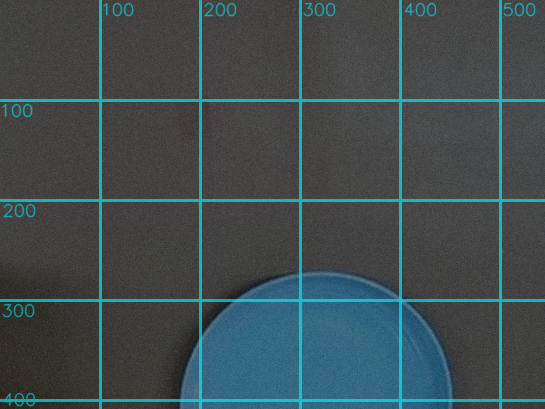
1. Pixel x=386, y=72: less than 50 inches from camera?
yes
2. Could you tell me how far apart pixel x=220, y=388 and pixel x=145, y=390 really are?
~2.2 inches
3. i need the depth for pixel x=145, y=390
~21.8 inches
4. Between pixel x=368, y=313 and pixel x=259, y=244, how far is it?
~3.7 inches
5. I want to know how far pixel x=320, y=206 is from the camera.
~22.3 inches
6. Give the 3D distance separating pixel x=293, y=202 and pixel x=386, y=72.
~4.5 inches
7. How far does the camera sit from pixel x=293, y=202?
~22.2 inches
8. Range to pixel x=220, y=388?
~21.7 inches
